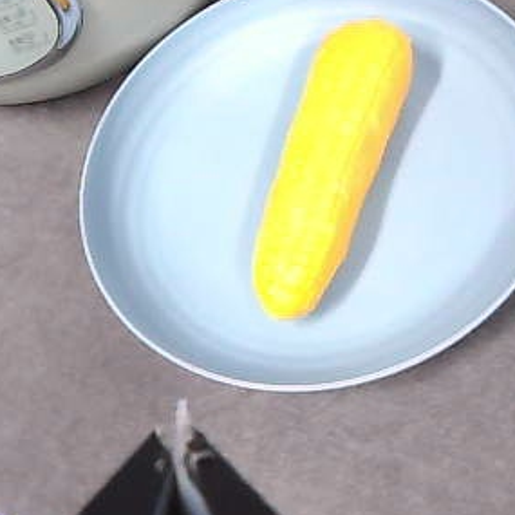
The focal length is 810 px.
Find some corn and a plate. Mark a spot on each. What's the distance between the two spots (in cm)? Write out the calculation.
Corn: pixel (362, 67), depth ≈ 32.7 cm
Plate: pixel (461, 208), depth ≈ 32.8 cm
Gap in the image plane ≈ 6.9 cm
Depth gap = 32.8 - 32.7 = 0.1 cm
Distance = √(gap in the image plane² + depth gap²) = √(6.9² + 0.1²) = 6.9 cm
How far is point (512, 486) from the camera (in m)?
0.284
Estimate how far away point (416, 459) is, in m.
0.298
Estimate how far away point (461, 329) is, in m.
0.292
